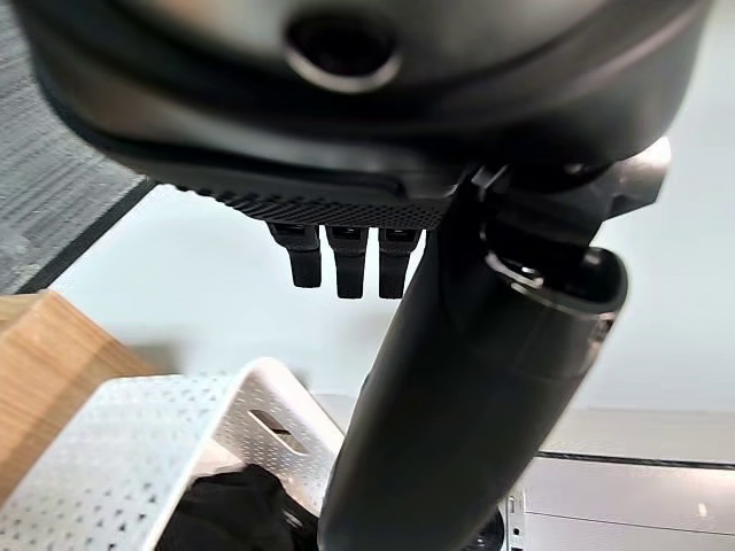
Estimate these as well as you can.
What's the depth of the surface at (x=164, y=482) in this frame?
19.9 centimetres
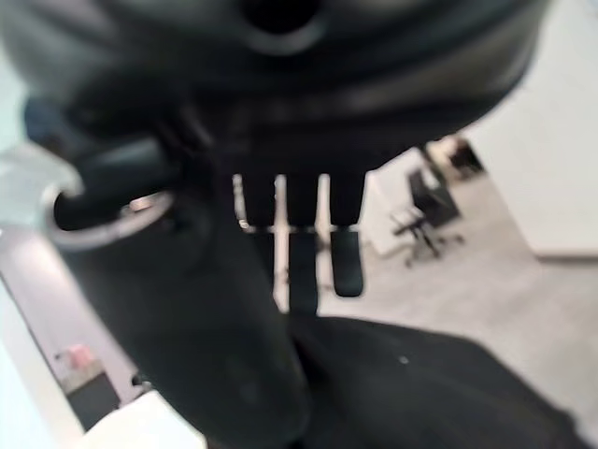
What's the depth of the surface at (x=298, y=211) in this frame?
12.7 centimetres
